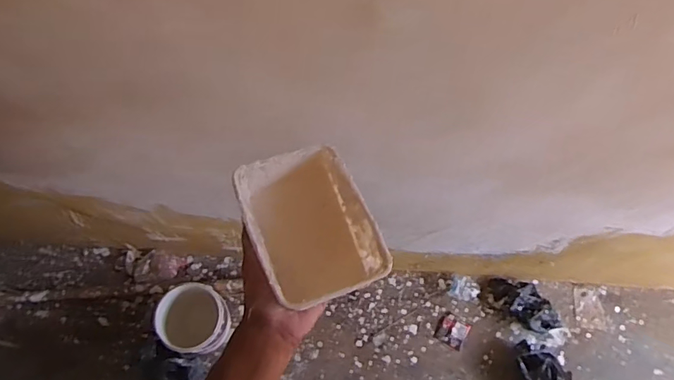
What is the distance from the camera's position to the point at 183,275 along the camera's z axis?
1483 mm

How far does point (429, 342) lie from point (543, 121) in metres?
0.963

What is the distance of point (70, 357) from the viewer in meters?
1.406

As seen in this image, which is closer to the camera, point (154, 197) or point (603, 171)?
point (603, 171)

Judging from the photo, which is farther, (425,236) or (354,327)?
(354,327)

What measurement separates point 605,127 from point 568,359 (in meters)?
1.051

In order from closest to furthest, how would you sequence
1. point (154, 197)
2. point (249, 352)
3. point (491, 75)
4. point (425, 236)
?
point (249, 352) < point (491, 75) < point (154, 197) < point (425, 236)

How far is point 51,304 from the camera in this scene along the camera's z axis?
1405mm

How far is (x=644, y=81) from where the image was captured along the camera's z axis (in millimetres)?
578

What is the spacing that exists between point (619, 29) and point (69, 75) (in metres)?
0.689

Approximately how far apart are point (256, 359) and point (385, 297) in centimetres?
105.8

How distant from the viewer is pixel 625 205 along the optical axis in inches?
37.62

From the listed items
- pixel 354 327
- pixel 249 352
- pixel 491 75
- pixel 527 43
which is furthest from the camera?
pixel 354 327

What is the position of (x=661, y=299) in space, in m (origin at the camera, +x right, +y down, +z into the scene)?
(1.041, 0.349, 1.550)

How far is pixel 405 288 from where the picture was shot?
1517 mm

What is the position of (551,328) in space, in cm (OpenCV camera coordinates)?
(65.9, 42.3, 148.4)

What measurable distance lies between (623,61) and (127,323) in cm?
139.0

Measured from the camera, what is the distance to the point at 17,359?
4.522 feet

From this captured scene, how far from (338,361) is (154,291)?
58.0 centimetres

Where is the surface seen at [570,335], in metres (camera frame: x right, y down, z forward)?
(0.723, 0.450, 1.501)

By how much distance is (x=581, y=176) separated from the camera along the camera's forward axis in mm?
855

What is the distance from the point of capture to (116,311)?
1.420 meters

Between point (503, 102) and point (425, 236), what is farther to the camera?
point (425, 236)
